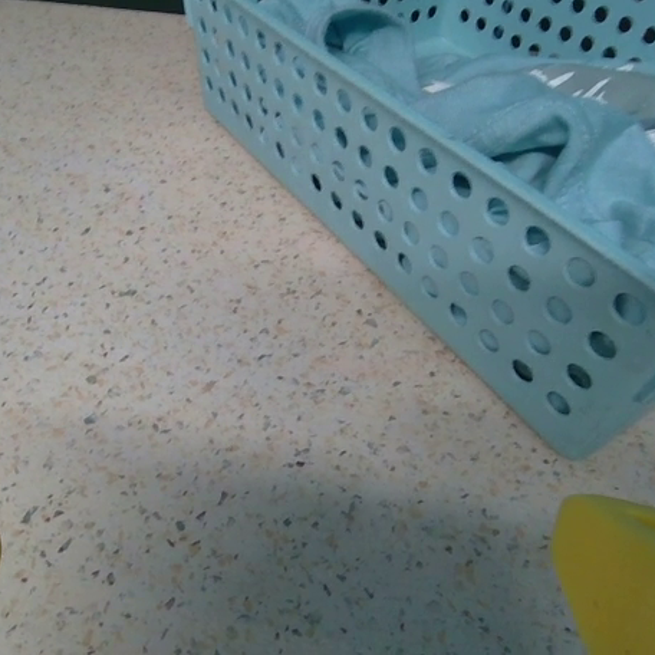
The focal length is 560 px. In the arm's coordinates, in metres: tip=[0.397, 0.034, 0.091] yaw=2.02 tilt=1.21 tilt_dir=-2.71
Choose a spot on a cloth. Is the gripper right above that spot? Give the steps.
Cloth: at (593, 134)
Going straight down, the gripper lands at: (261, 643)
Error right in the picture ≈ 0.103 m
Error up in the picture ≈ 0.124 m
Picture right, in the arm's axes = (cos(yaw), sin(yaw)) = (cos(2.02), sin(2.02)) = (-0.434, 0.901)
Picture up, in the arm's axes = (-sin(yaw), cos(yaw)) = (-0.901, -0.434)
Move = error right × picture right + error up × picture up = 0.103 × (-0.434, 0.901) + 0.124 × (-0.901, -0.434) = (-0.156, 0.039) m
New position = tip + move = (0.397, 0.034) + (-0.156, 0.039) = (0.241, 0.073) m
Length of the move = √((-0.156)² + 0.039²) = 0.161 m
Lined up (within 0.02 m)? 0.161 ≥ 0.02, so no
